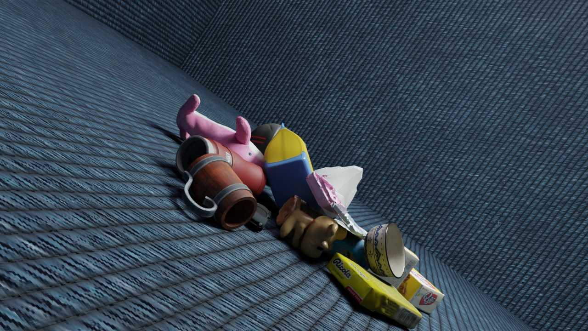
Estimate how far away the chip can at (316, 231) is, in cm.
92.1
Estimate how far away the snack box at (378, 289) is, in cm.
80.5
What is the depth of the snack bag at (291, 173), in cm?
101.2
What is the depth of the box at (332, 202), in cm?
89.2
